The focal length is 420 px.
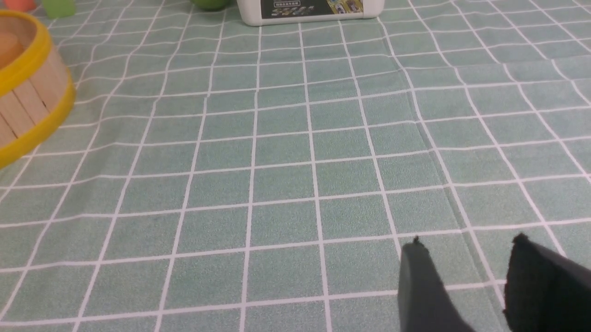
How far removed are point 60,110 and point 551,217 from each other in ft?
1.377

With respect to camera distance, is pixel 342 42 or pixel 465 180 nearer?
pixel 465 180

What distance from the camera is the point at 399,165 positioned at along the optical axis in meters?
0.312

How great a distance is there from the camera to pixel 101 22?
59.3 centimetres

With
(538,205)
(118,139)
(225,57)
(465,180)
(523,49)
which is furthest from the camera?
(225,57)

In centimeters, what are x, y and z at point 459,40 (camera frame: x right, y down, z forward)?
(16.5, -14.3, 45.0)

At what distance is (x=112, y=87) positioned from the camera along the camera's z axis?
44.7cm

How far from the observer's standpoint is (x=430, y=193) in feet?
0.947

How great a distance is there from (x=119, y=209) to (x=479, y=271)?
0.247 meters

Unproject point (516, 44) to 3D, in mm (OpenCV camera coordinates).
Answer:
(220, -134, 436)

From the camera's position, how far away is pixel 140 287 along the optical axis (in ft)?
0.840

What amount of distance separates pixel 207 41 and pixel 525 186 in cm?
38.5

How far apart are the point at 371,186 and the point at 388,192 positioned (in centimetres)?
1.3

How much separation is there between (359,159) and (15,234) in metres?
0.257

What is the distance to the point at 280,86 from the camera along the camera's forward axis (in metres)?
0.413

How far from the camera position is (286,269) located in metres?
0.254

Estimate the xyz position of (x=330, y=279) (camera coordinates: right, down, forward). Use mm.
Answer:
(15, 63, 247)

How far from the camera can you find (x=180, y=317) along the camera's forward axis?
239mm

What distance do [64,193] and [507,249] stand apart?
1.045 ft

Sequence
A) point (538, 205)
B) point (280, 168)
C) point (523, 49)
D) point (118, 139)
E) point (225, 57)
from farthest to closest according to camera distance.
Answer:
point (225, 57), point (523, 49), point (118, 139), point (280, 168), point (538, 205)

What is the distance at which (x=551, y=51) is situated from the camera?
419 mm

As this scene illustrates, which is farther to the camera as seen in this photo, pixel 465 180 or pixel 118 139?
pixel 118 139

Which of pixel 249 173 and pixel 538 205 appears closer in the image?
pixel 538 205
